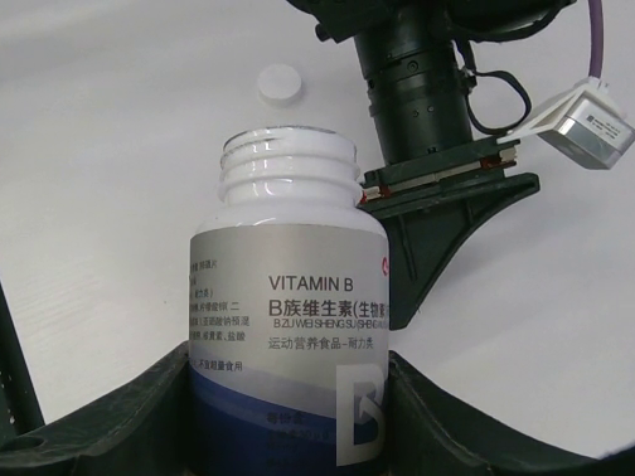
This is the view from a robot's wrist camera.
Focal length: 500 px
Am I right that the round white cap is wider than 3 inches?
No.

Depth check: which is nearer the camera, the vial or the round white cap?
The nearer one is the vial.

